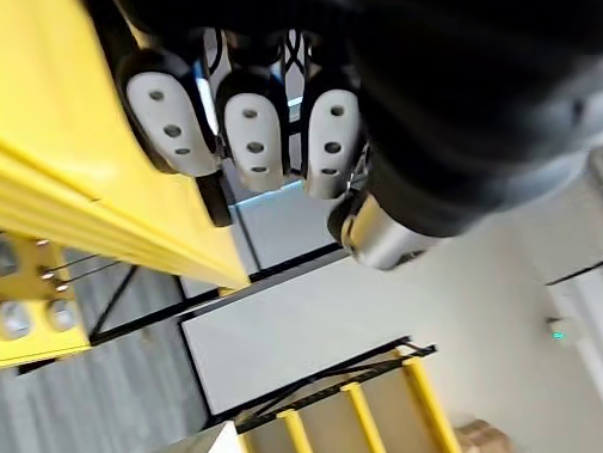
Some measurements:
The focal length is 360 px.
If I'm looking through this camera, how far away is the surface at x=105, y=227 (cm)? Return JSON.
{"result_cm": 28.9}

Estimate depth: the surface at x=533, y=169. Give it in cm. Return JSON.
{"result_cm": 6.1}

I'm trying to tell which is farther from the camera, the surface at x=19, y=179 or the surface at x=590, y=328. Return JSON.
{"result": "surface at x=590, y=328"}

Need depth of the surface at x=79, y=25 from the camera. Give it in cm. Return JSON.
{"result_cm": 36.1}

